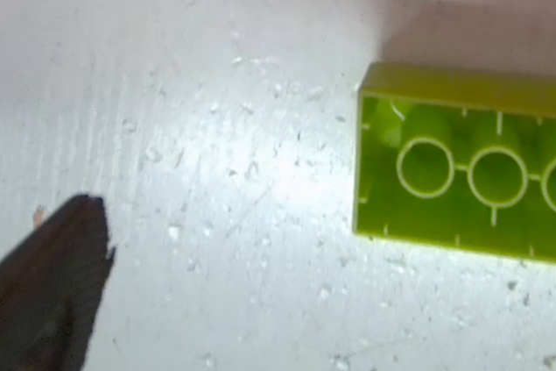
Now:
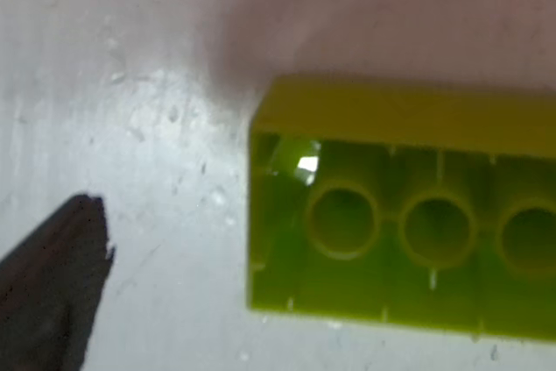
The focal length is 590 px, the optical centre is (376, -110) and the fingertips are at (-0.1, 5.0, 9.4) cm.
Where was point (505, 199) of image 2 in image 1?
[549, 154]
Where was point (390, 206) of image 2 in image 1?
[461, 157]
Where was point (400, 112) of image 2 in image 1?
[469, 84]
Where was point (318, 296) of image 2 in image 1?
[406, 225]
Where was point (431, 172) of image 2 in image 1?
[492, 130]
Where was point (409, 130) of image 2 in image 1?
[476, 98]
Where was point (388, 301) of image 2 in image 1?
[459, 230]
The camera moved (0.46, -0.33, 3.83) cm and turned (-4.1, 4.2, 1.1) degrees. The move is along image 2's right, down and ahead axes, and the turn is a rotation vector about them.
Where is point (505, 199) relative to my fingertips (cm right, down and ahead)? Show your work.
Match in image 1: (549, 154)
Lens distortion: small
With the camera's turn undone = (549, 154) rotated by (4.1, -4.2, -1.1) degrees = (503, 98)
Shift in y = 98 - 199 = -101 px
Pixels from centre = 98 - (-110) = 208 px
Depth = (focal length * move down - pixels from centre * move ahead) / shift = (590 * (-0.33) - 208 * 3.83) / (-101) = (-194.7 - 796.64) / (-101) = -991.34 / (-101) = 9.8 cm
Right of the camera: about 2.2 cm
Down from the camera: about 4.8 cm
Offset = (right, down, depth) - fingertips = (2.2, 4.8, 9.8) - (-0.1, 5.0, 9.4) = (2.3, -0.2, 0.4) cm
If I closed now, would that point be between the fingertips? maybe
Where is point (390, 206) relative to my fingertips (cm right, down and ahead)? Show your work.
Match in image 1: (461, 157)
Lens distortion: small
With the camera's turn undone = (461, 157) rotated by (4.1, -4.2, -1.1) degrees = (420, 105)
Shift in y = 105 - 206 = -101 px
Pixels from centre = 105 - (-110) = 215 px
Depth = (focal length * move down - pixels from centre * move ahead) / shift = (590 * (-0.33) - 215 * 3.83) / (-101) = (-194.7 - 823.45) / (-101) = -1018.15 / (-101) = 10.1 cm
Right of the camera: about 0.2 cm
Down from the camera: about 5.1 cm
Offset = (right, down, depth) - fingertips = (0.2, 5.1, 10.1) - (-0.1, 5.0, 9.4) = (0.3, 0.1, 0.7) cm
If I closed now, would that point be between the fingertips? maybe
